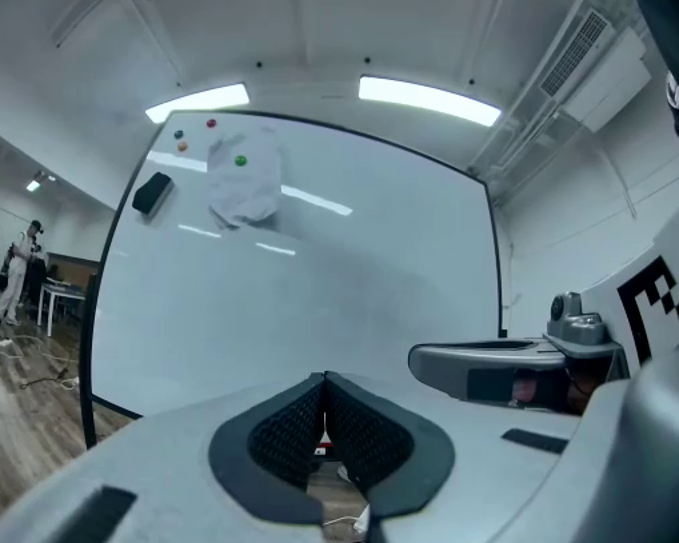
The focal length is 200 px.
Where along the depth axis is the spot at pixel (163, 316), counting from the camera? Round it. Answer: around 14 inches
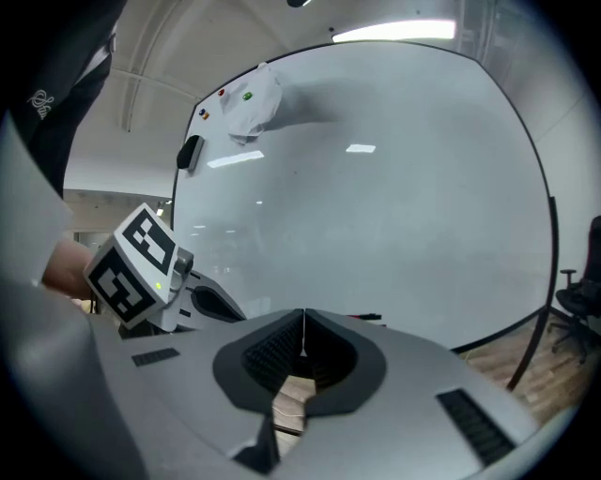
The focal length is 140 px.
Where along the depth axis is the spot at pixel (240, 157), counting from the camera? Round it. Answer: around 12 inches
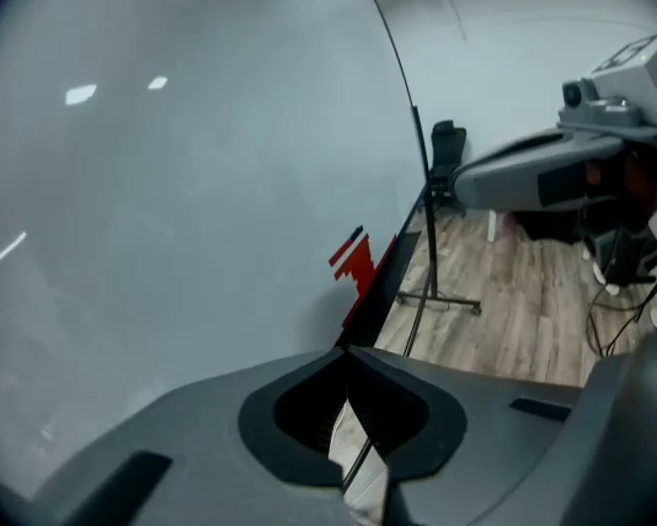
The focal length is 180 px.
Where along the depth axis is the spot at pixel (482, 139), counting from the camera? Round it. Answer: around 56 inches
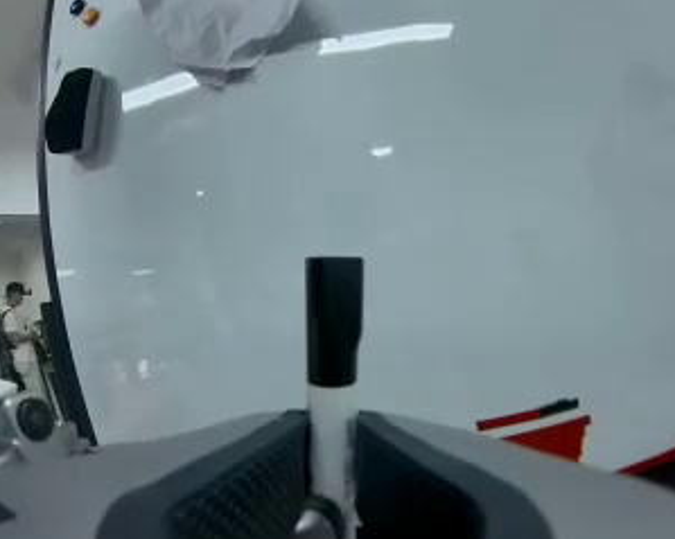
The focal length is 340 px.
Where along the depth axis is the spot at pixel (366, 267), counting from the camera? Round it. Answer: around 12 inches
